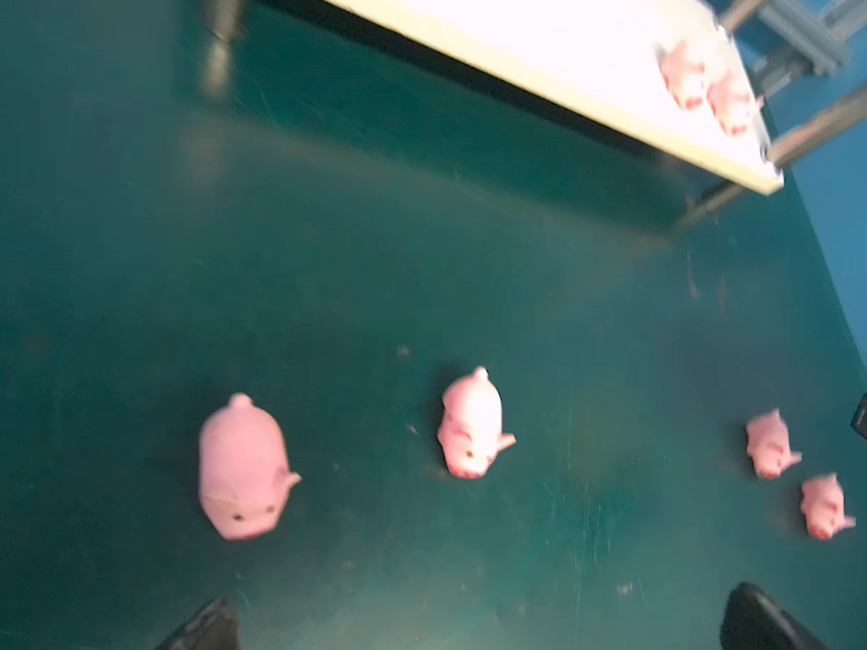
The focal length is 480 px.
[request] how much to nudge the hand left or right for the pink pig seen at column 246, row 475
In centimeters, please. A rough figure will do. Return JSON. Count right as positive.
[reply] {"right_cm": -8}
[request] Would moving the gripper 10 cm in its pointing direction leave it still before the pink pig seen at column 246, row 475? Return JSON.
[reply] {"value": false}
